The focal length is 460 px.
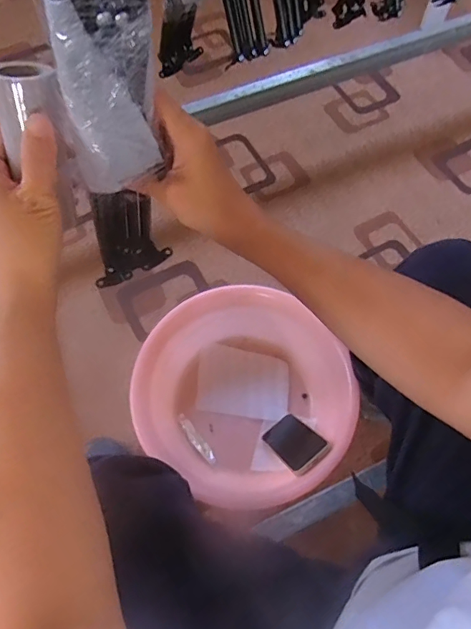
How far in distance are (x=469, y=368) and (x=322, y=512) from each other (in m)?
0.405

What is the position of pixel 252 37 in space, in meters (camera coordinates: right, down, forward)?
(0.022, -0.367, 0.616)

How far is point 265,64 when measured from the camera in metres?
1.275

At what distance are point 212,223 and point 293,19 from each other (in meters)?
0.462

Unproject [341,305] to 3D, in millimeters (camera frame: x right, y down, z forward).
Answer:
(77, -6, 335)

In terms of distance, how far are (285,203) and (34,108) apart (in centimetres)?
85.6

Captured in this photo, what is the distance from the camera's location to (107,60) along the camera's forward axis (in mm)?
238

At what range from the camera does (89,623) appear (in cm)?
23.9

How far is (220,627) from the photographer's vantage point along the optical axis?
0.355 meters

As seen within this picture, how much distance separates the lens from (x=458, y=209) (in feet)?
3.565

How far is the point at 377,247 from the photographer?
1033 mm

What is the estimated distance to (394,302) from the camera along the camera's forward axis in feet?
1.072

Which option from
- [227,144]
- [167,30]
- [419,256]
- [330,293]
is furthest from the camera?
[227,144]

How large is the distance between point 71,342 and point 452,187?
3.103 feet

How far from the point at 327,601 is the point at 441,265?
0.332m

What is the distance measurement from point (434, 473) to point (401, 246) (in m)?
0.659

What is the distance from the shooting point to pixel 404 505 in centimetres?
47.1

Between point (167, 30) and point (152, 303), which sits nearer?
point (167, 30)

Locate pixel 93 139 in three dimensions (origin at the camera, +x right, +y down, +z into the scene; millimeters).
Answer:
(-84, -104, 275)

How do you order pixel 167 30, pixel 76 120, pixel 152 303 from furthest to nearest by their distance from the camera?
pixel 152 303 > pixel 167 30 > pixel 76 120

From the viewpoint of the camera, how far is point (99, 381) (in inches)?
35.53

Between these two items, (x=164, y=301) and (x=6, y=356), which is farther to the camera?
(x=164, y=301)

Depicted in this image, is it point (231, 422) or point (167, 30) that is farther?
point (231, 422)
